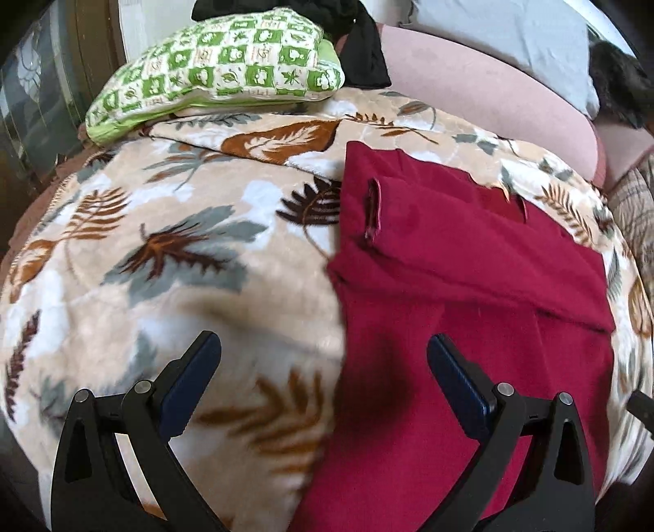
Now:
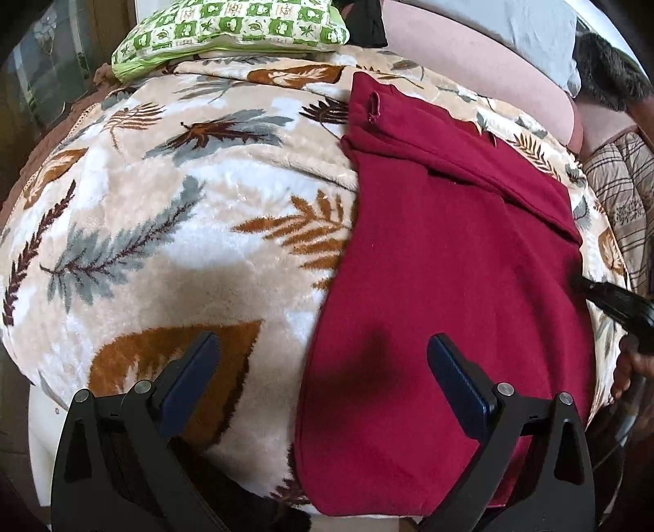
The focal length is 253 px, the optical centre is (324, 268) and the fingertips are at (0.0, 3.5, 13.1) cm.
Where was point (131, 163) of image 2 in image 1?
[89, 291]
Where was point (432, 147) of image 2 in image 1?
[450, 267]
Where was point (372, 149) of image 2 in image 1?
[367, 285]
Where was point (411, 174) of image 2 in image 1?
[419, 320]
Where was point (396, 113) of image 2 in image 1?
[403, 213]
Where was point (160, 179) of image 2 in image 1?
[114, 326]
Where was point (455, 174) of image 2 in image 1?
[479, 302]
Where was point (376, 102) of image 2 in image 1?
[376, 198]
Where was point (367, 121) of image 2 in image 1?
[363, 236]
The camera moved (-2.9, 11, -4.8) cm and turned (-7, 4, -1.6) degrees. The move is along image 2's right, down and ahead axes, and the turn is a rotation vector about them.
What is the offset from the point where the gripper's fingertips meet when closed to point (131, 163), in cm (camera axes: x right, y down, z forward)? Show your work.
Same point in image 1: (89, 291)
Lens distortion: too large to triangulate
Depth: about 19.6 cm
Right of the camera: about -20.7 cm
Down from the camera: about -11.3 cm
From the fingertips = (right, down, depth) - fingertips = (-20.7, -11.3, 19.6) - (0.0, 3.5, 13.1) = (-20.7, -14.8, 6.5) cm
Would the fingertips close on that exact spot? no
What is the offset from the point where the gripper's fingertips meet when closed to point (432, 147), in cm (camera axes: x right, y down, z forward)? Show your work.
Same point in image 1: (450, 267)
Lens distortion: too large to triangulate
Depth: about 22.9 cm
Right of the camera: about 11.5 cm
Down from the camera: about -12.9 cm
From the fingertips = (right, down, depth) - fingertips = (11.5, -12.9, 22.9) - (0.0, 3.5, 13.1) = (11.5, -16.4, 9.8) cm
Would the fingertips close on that exact spot? no
